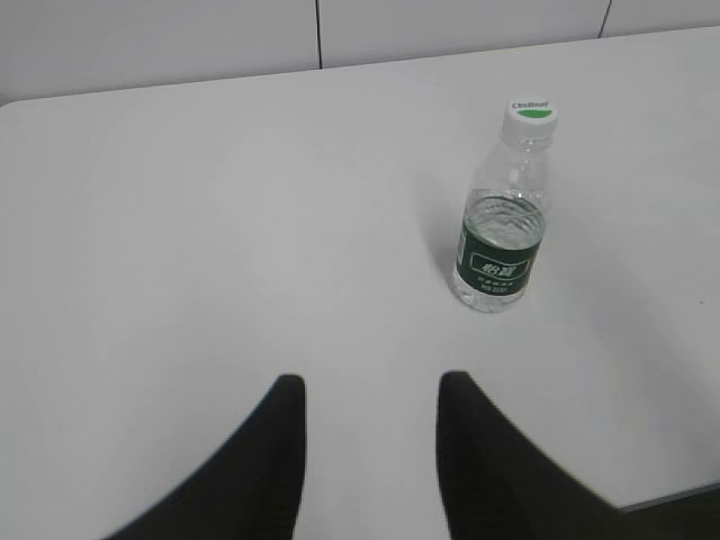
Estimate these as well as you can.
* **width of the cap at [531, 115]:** 3.0cm
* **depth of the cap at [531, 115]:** 32.7cm
